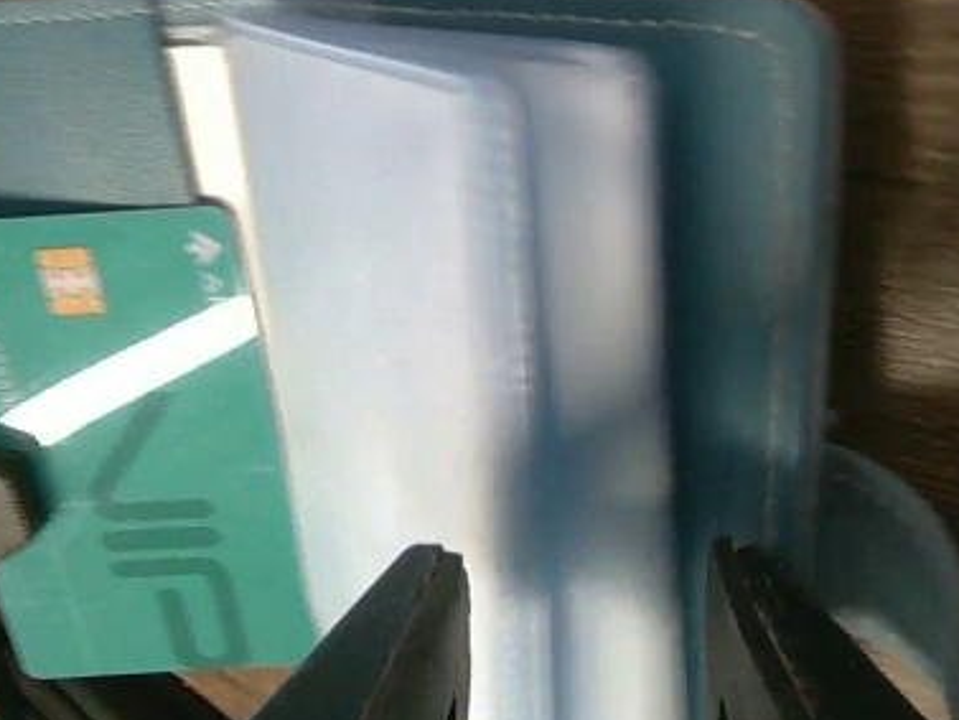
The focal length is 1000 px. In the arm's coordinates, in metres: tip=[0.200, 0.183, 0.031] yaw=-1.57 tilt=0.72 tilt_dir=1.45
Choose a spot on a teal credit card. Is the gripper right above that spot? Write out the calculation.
Teal credit card: pixel (118, 451)
Going straight down, the gripper lands at: (613, 583)
Error right in the image ~ -0.093 m
Error up in the image ~ -0.019 m, after correcting for the viewing angle (in raw pixels, the point is above the landing spot)
Image right, in the arm's axes = (cos(yaw), sin(yaw)) = (cos(-1.57), sin(-1.57)) = (0.001, -1.000)
Image up, in the arm's axes = (-sin(yaw), cos(yaw)) = (1.000, 0.001)
Move = error right * image right + error up * image up = -0.093 * (0.001, -1.000) + (-0.019) * (1.000, 0.001) = (-0.019, 0.093) m
Goal = tip + move = (0.200, 0.183) + (-0.019, 0.093) = (0.181, 0.276) m
Distance to move = sqrt((-0.019)**2 + 0.093**2) = 0.095 m
Lined up (within 0.02 m)? 0.095 >= 0.02, so no
